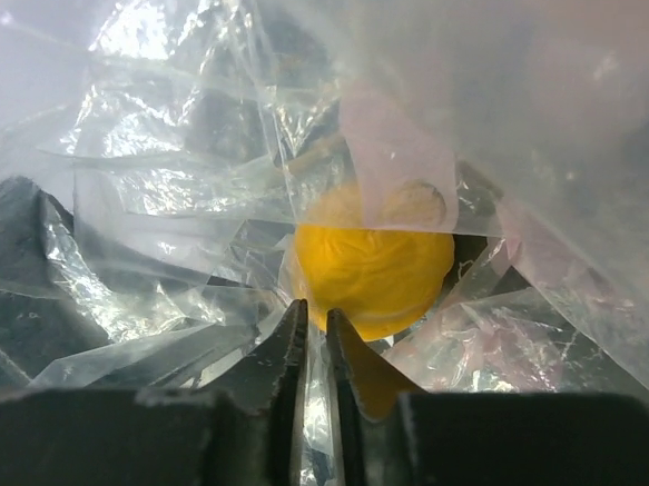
Where along the depth axis is point (355, 251), counting from the camera in m? Reply in plain English.
Answer:
The depth is 0.137 metres.
Tell me the distance from the viewpoint to point (390, 278). Measure in m. Reply in plain English.
Answer:
Close to 0.139 metres.
Point (521, 288): how much farther than point (375, 370) in m? Reply in plain English.
Answer:
Estimated 0.052 metres.
Need depth of point (541, 260) from the camera. Measure in m. Reply in plain English.
Answer:
Depth: 0.129 metres.
Give the depth of point (542, 265) relative to the camera. Measure in m. Reply in plain English.
Answer:
Roughly 0.129 metres from the viewpoint.
In this picture, how far from the camera is point (416, 263) in m? Reply in plain English.
Answer:
0.139 metres.
Between point (355, 251) and point (521, 288), how far is it in m? Reply in plain English.
Answer:
About 0.054 metres, straight-line.
